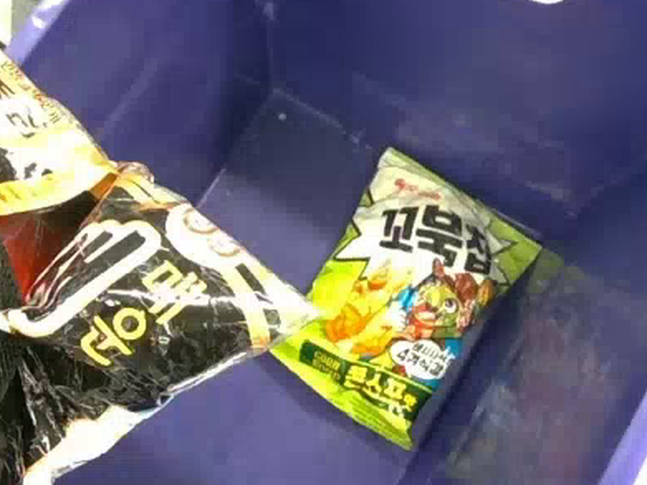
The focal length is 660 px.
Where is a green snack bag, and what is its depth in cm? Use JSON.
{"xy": [426, 257], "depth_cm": 35.2}
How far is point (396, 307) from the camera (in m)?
0.349
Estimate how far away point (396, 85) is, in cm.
33.8
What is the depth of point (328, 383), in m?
0.355
